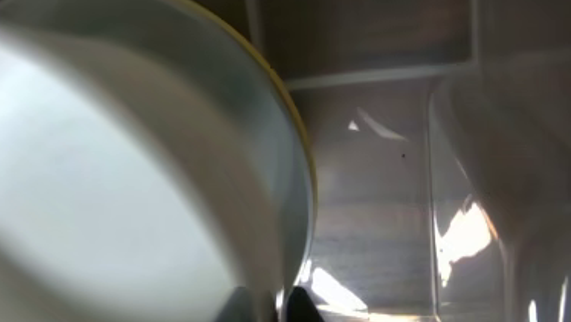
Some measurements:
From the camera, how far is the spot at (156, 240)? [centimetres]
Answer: 12.4
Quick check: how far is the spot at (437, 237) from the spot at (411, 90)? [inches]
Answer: 2.3
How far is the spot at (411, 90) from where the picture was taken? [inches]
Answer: 6.9
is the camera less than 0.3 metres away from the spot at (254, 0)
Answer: Yes.
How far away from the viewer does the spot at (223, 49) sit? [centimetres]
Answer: 17.7
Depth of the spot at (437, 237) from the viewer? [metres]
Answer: 0.194
